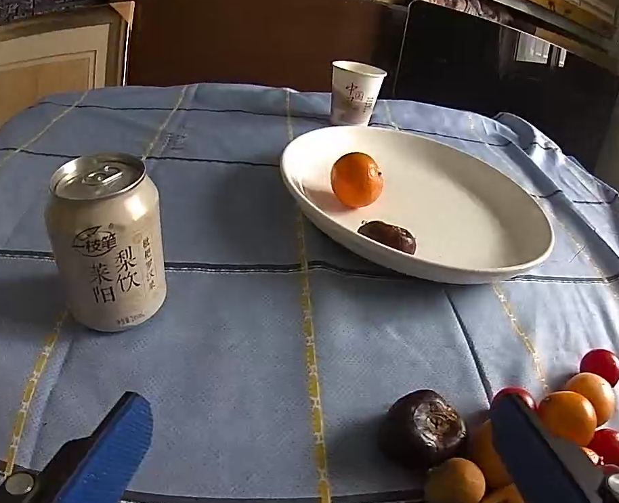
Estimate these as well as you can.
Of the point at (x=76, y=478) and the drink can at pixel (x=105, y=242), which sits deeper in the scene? The drink can at pixel (x=105, y=242)
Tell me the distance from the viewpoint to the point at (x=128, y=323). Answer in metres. 0.221 metres
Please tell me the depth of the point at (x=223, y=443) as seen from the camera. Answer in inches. 7.2 inches
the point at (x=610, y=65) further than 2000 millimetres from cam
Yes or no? No
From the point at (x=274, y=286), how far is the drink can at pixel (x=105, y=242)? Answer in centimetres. 12.2 centimetres
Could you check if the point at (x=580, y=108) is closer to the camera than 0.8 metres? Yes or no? No
